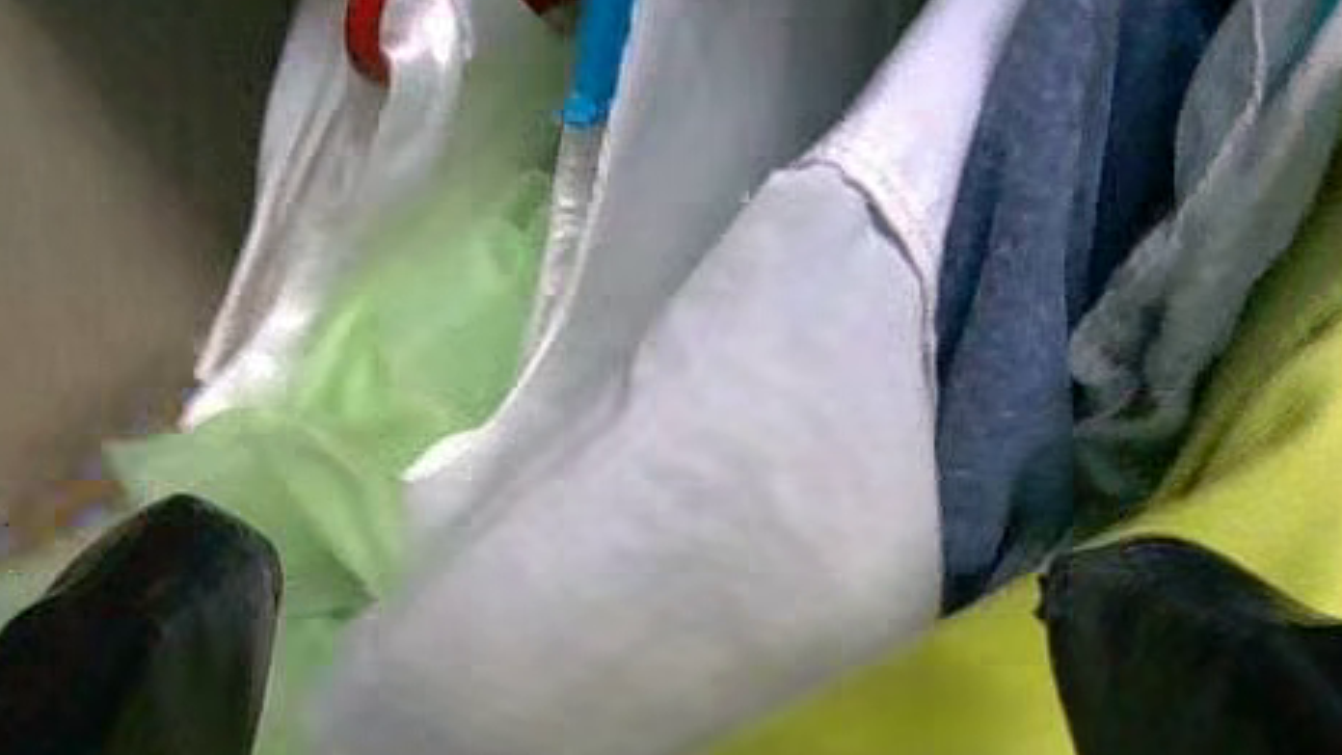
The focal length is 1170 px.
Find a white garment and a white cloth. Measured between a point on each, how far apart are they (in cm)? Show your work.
White garment: at (721, 548), depth ≈ 18.8 cm
White cloth: at (1274, 85), depth ≈ 17.5 cm
Offset in the image plane ≈ 10.8 cm
Depth offset = 18.8 - 17.5 = 1.3 cm
Total distance = √(offset in the image plane² + depth offset²) = √(10.8² + 1.3²) = 10.9 cm
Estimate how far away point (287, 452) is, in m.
0.301
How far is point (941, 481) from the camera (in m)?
0.184
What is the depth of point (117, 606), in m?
0.075
